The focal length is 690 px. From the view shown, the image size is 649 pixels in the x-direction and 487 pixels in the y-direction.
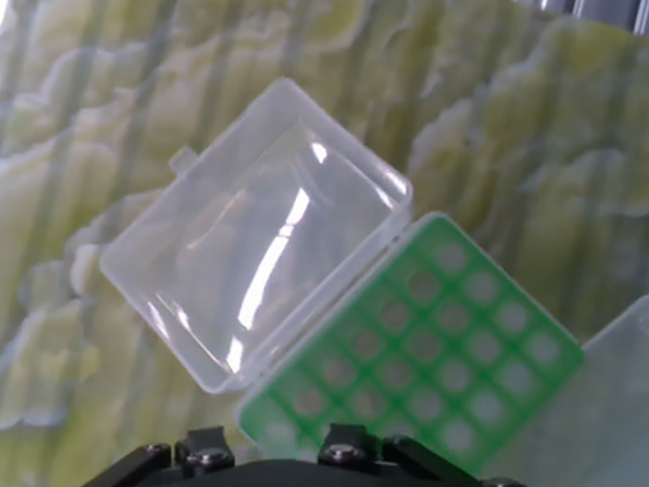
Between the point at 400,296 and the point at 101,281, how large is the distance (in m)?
0.207

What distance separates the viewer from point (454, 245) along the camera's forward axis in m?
0.286

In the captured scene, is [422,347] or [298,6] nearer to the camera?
[422,347]

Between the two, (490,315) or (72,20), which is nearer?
(490,315)

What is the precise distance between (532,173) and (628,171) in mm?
58

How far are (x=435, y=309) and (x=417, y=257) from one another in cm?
2.2

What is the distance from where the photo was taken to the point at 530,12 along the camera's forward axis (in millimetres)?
427

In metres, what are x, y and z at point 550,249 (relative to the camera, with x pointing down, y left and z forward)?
(0.004, -0.136, 0.424)

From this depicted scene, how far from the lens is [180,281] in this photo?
1.340 ft

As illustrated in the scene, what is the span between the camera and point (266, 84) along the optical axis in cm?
41.7

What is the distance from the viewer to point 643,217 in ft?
1.404

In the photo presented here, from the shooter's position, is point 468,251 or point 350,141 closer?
point 468,251

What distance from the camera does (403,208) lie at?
15.86 inches

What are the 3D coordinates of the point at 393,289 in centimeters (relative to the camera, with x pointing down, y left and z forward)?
(1.9, -2.8, 28.4)

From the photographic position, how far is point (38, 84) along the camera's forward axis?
410mm

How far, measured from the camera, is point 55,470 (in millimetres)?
405

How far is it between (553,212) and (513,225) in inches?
0.98

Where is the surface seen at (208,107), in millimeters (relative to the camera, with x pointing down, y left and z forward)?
(-82, 70, 415)

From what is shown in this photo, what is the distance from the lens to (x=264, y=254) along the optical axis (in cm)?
41.1

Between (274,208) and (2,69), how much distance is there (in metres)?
0.184

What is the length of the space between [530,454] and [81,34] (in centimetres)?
36.8
